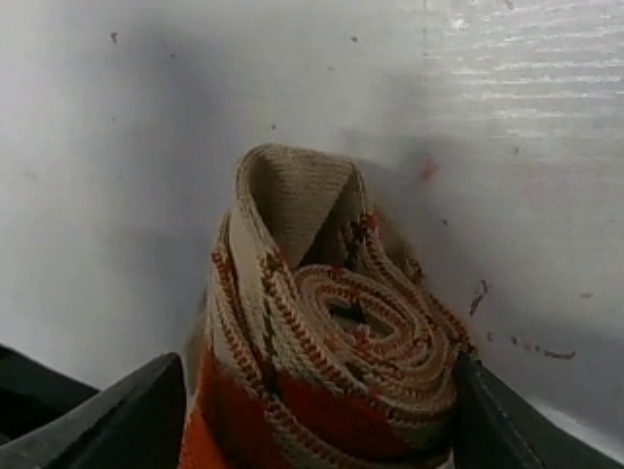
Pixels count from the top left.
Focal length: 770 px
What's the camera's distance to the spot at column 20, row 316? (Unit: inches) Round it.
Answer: 12 in from the camera.
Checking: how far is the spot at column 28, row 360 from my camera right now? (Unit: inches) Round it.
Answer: 7 in or so.
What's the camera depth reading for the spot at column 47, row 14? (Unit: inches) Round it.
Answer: That's 9 in.
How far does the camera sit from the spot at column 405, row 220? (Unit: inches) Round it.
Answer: Close to 6 in.
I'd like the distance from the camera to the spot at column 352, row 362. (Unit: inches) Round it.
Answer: Approximately 5 in.
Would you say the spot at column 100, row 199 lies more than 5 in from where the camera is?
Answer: Yes.
